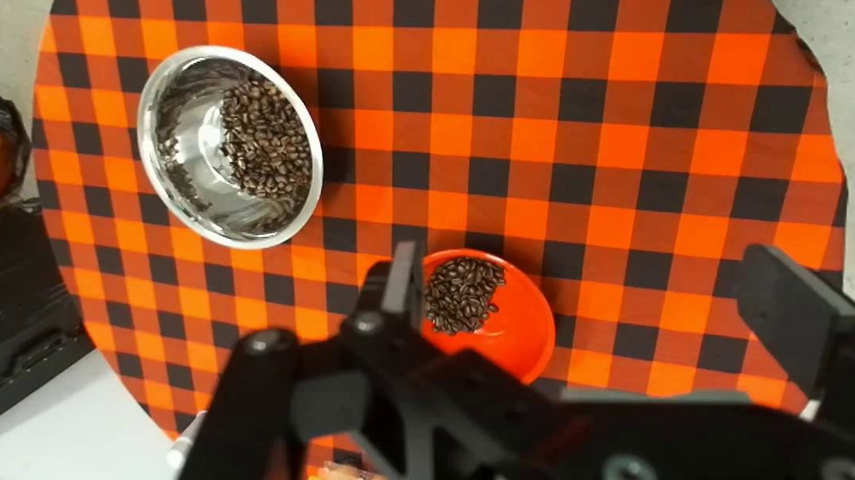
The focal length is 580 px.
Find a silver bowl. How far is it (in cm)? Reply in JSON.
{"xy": [207, 143], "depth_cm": 61.2}
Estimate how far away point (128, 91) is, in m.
0.643
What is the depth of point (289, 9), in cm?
56.2
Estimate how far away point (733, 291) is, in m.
0.546
